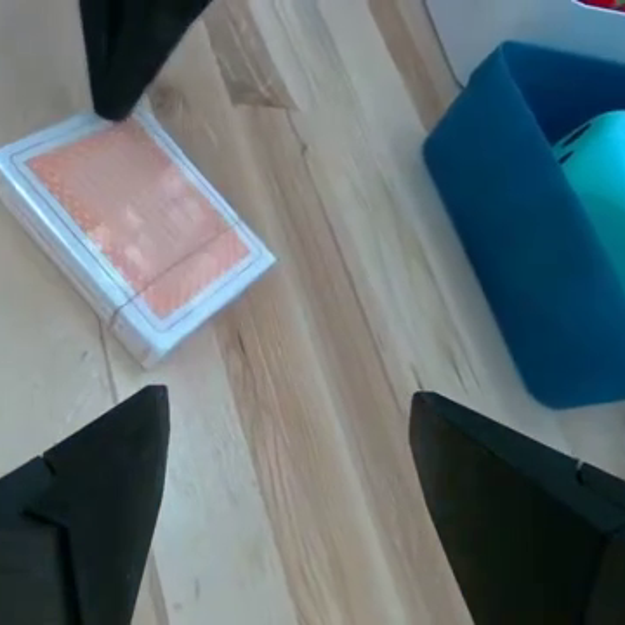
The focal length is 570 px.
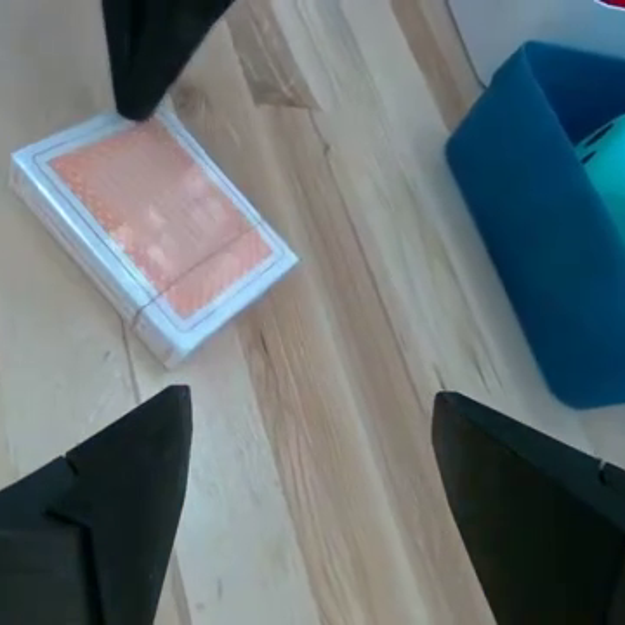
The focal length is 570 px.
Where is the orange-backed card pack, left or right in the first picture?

left

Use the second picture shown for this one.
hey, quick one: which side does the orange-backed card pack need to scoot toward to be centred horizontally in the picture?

right

